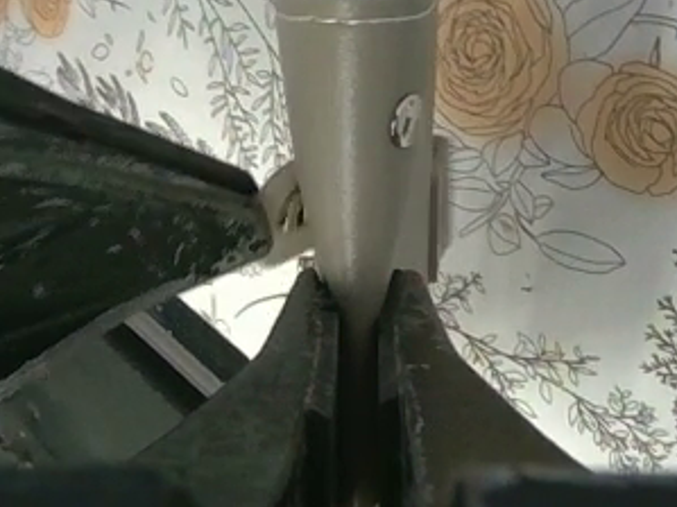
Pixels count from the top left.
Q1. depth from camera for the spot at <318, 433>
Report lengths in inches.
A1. 3.5 inches

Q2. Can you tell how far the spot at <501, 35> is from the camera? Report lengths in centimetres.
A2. 21.1 centimetres

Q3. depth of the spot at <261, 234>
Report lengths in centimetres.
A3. 17.5 centimetres

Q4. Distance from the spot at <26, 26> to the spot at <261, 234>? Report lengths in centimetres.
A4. 20.0 centimetres

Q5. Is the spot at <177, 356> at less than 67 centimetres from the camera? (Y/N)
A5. Y

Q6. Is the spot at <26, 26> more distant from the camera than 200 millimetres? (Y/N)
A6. Y

